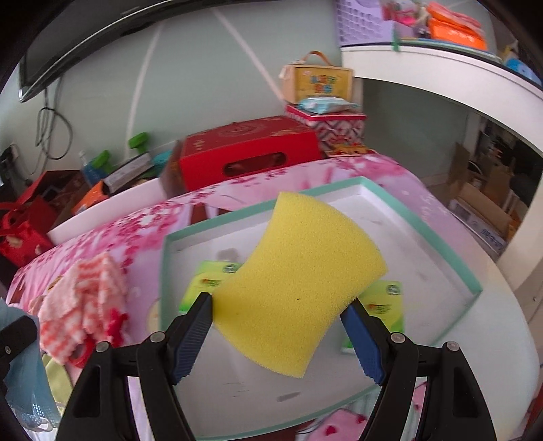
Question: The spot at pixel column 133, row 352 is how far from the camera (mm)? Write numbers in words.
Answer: sixty millimetres

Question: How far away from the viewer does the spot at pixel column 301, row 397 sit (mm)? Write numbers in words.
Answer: one hundred twenty-six millimetres

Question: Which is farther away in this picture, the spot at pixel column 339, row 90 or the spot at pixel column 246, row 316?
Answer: the spot at pixel column 339, row 90

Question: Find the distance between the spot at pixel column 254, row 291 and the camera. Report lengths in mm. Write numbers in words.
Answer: one hundred two millimetres

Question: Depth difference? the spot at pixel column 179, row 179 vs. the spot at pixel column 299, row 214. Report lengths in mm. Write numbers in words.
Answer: three hundred ninety-three millimetres

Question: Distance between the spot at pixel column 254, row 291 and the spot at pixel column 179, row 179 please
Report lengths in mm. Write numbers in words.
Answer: five hundred four millimetres

